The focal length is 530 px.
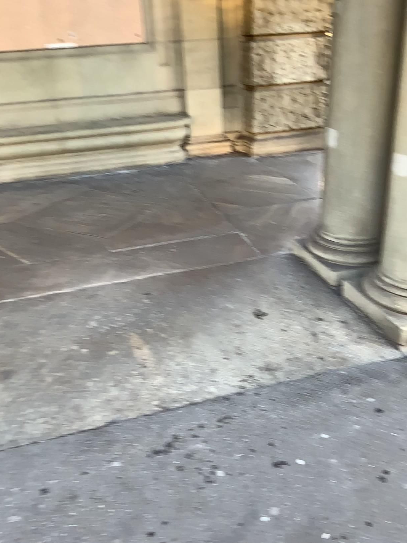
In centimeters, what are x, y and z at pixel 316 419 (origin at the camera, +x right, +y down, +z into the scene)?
(47, 62, 218)

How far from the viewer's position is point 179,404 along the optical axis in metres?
2.31

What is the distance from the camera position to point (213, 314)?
298cm

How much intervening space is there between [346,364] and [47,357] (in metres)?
1.48

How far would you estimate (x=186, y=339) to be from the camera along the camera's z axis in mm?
2765

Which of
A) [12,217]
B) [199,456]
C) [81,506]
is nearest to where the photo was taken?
[81,506]

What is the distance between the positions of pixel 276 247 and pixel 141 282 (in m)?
1.02

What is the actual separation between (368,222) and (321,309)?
2.01ft

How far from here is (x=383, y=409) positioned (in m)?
2.21

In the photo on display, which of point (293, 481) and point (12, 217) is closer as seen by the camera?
point (293, 481)

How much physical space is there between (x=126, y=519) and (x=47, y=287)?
1910 mm

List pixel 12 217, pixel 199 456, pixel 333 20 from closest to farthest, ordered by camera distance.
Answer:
1. pixel 199 456
2. pixel 333 20
3. pixel 12 217

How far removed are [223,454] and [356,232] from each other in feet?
5.55

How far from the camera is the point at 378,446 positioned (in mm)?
2023

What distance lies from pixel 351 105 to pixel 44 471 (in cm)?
237

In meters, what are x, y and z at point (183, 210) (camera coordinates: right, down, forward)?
(-0.17, -0.53, 4.55)

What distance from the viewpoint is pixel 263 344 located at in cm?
268

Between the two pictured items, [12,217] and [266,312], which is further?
[12,217]

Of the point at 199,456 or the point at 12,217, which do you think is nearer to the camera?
the point at 199,456

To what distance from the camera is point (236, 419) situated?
221 cm

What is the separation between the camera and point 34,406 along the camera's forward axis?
2344 millimetres

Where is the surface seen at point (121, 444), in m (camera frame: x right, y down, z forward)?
(-0.33, 0.69, 2.10)

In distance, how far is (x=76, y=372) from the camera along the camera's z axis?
8.40 feet
